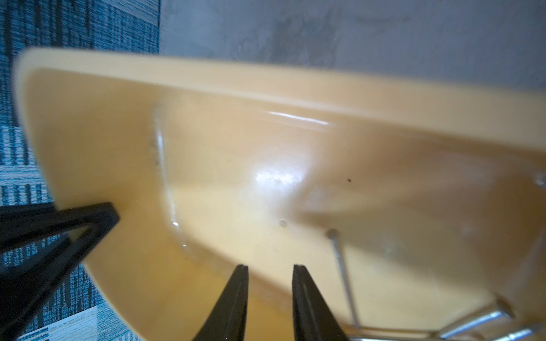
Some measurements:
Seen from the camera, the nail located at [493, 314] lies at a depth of 0.097 meters.
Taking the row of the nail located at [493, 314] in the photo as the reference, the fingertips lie above it.
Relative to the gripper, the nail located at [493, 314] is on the right.
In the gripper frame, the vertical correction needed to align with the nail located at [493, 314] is 0.017 meters down.
